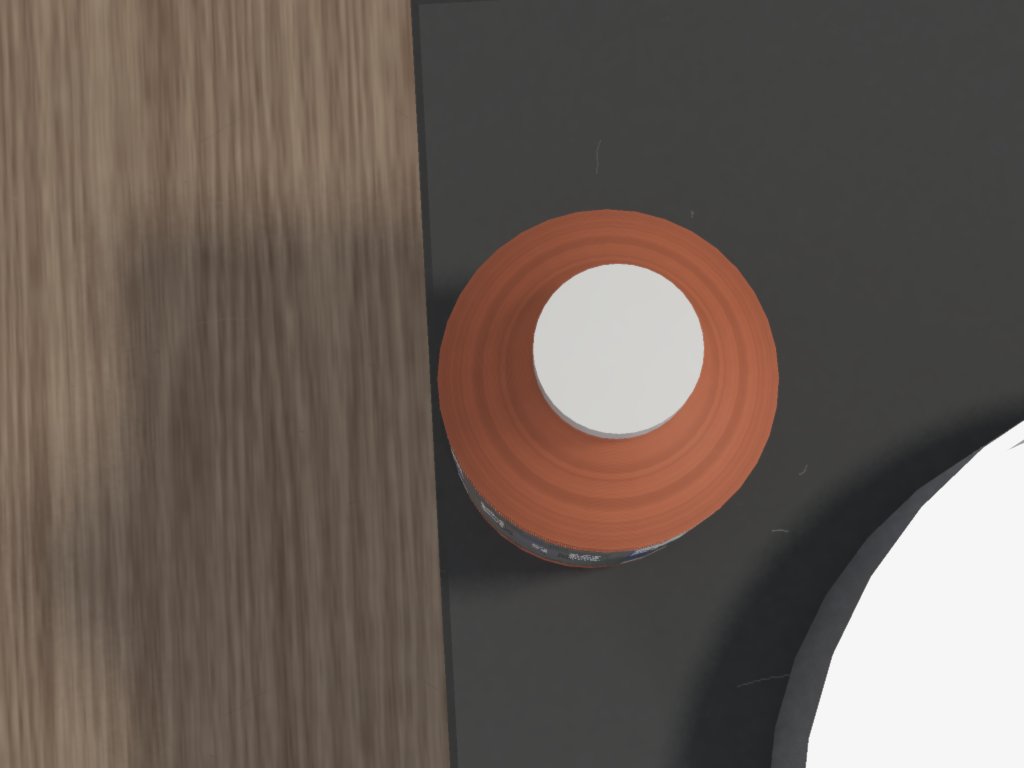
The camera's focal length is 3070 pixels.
distance from camera to the bottle at pixel column 605, row 386: 54.0 centimetres
distance from camera to the point at column 643, row 406: 53.9 centimetres
distance from camera to the point at column 256, row 310: 150.7 centimetres
distance from camera to the point at column 610, row 147: 74.3 centimetres
distance from camera to the point at column 709, row 529: 73.5 centimetres
distance from camera to the point at column 740, row 314: 59.0 centimetres
closest to lens, the point at column 697, row 274 or the point at column 829, row 765: the point at column 697, row 274
line length the point at column 740, row 314 to the bottle at pixel column 605, row 386: 5.9 centimetres
